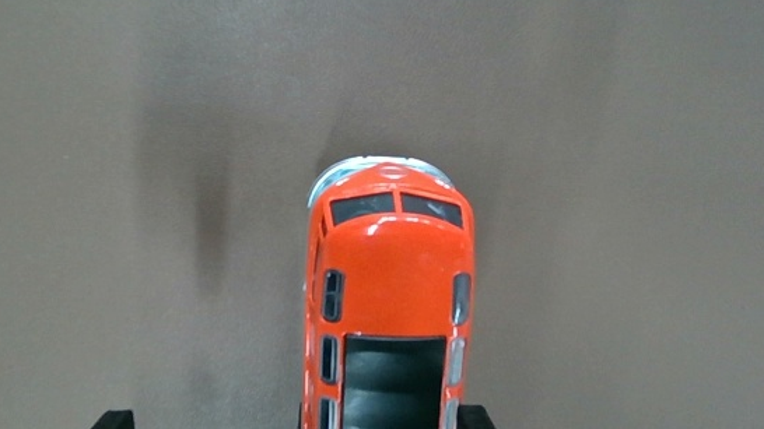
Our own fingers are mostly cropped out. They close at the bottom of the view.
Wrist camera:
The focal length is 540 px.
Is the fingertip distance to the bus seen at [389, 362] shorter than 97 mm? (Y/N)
Y
